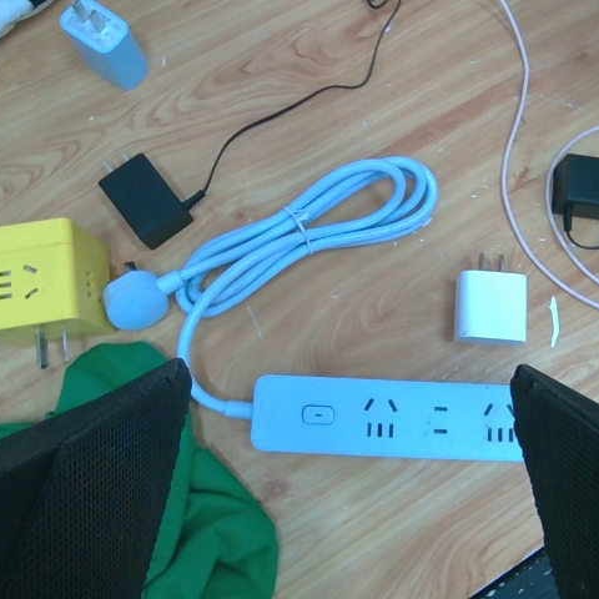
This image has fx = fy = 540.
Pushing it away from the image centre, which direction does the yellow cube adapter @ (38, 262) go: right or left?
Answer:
Left.
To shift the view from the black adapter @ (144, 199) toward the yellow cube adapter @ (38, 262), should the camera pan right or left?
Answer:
Left.
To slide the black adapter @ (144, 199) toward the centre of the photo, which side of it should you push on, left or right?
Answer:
Left.
